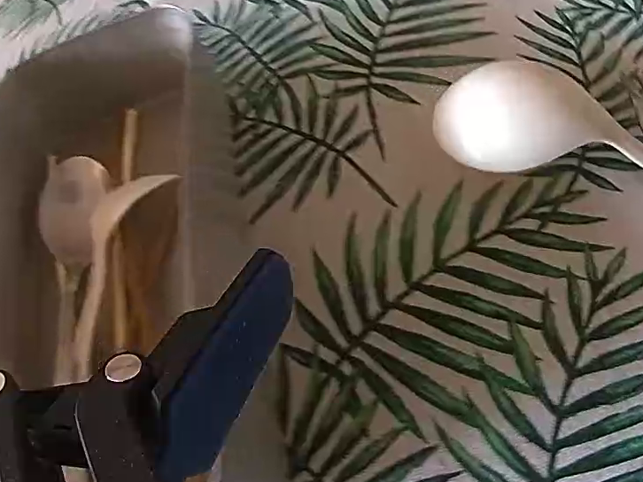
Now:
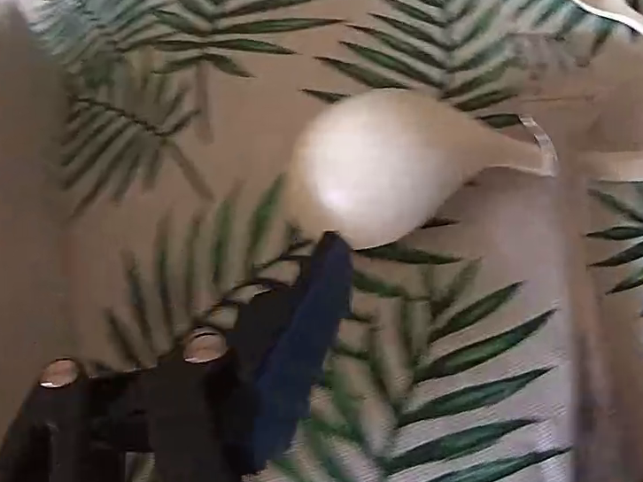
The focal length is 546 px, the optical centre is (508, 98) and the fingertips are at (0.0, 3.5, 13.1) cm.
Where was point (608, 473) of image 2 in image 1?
out of view
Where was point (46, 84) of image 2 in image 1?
[214, 103]
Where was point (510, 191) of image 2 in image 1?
out of view
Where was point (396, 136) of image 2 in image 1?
[554, 149]
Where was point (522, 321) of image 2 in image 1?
out of view
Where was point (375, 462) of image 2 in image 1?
[552, 410]
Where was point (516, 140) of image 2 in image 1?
out of view
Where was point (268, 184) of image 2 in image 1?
[447, 193]
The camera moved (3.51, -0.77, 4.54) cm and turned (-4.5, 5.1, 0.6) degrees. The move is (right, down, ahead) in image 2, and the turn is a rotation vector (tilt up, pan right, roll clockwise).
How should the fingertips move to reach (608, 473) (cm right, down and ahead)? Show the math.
Same point in image 1: out of view, so can't triangulate
Estimated depth ≈ 11.7 cm
Right of the camera ≈ 2.6 cm
Down from the camera ≈ 9.8 cm
Offset = (right, down, depth) - fingertips = (2.6, 9.8, 11.7) - (0.0, 3.5, 13.1) = (2.6, 6.3, -1.4) cm
Between the fingers? no
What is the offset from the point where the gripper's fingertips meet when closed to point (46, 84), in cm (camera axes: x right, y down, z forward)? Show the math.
Same point in image 1: (214, 103)
Lens distortion: too large to triangulate
Estimated depth ≈ 15.5 cm
Right of the camera ≈ -17.9 cm
Down from the camera ≈ -0.6 cm
Offset = (right, down, depth) - fingertips = (-17.9, -0.6, 15.5) - (0.0, 3.5, 13.1) = (-17.9, -4.1, 2.4) cm
Between the fingers? no
